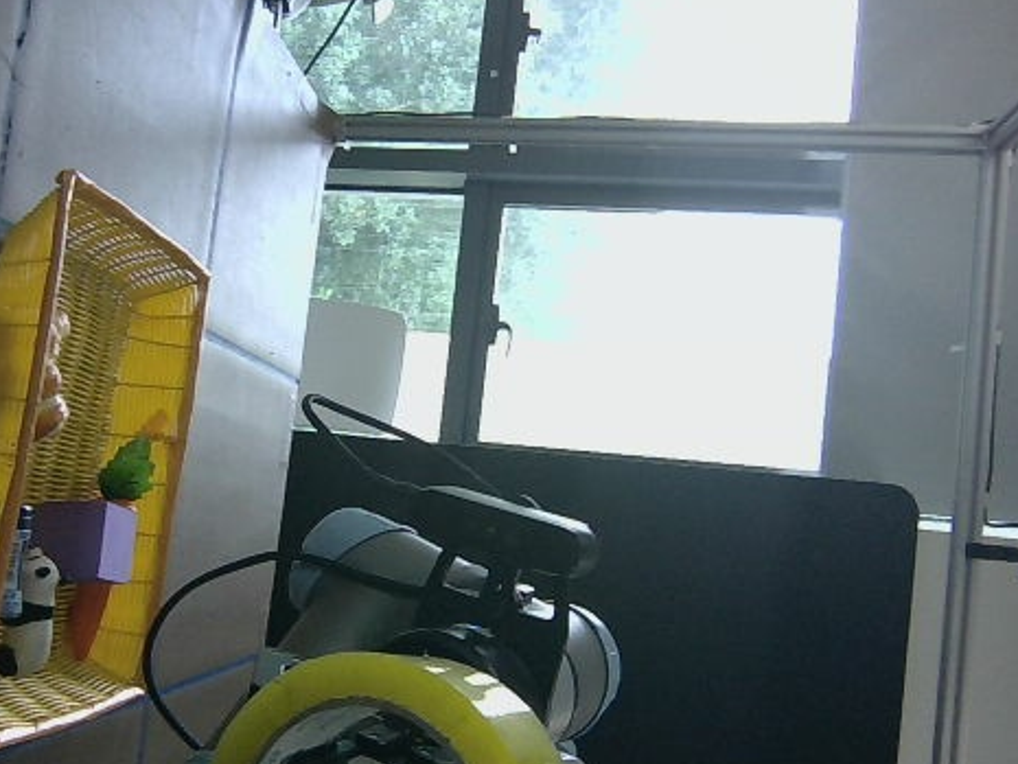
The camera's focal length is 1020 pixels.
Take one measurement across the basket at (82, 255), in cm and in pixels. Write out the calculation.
Real size ≈ 39.6 cm
Edges: (19, 740), (109, 198)
Size in the image = √((109 − 19)² + (740 − 198)²) = 549 px
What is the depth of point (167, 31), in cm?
97.6
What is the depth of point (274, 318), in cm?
137.8
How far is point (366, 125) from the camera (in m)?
1.501
